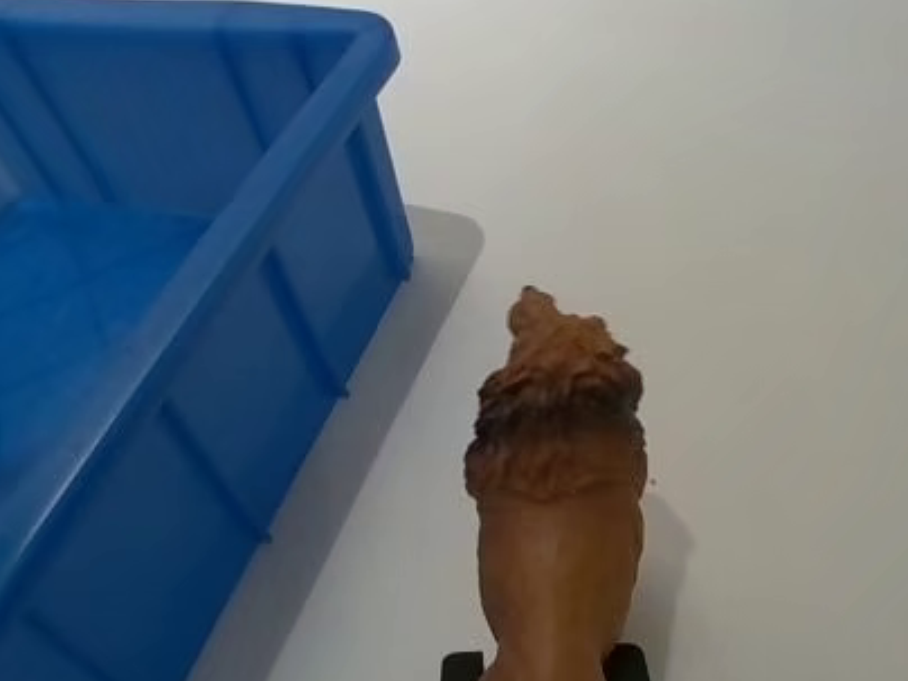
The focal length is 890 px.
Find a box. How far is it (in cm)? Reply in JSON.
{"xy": [140, 16], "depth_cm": 23.9}
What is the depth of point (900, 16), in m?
0.318
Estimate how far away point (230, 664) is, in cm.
20.4
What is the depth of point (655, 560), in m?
0.209
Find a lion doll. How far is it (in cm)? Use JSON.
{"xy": [554, 524], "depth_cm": 16.1}
